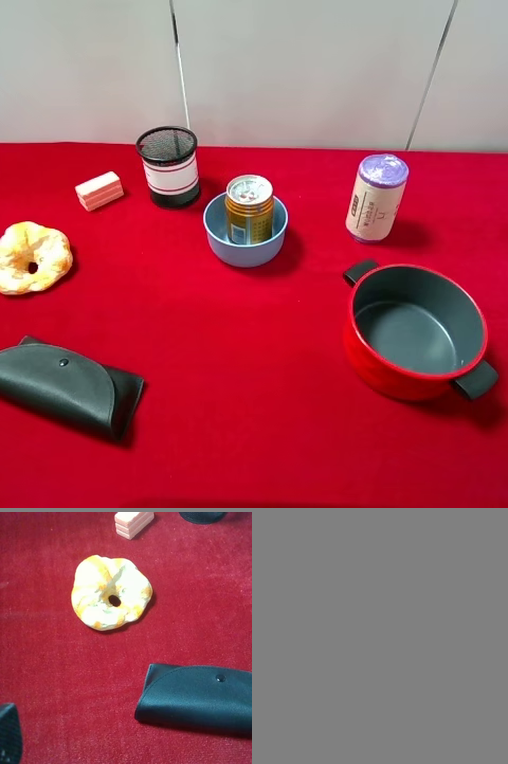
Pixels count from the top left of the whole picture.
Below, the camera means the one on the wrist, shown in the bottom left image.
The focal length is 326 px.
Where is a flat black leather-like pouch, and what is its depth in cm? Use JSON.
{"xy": [215, 698], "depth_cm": 33.4}
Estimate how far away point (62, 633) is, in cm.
42.3
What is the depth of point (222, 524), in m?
0.518
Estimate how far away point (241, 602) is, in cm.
43.9
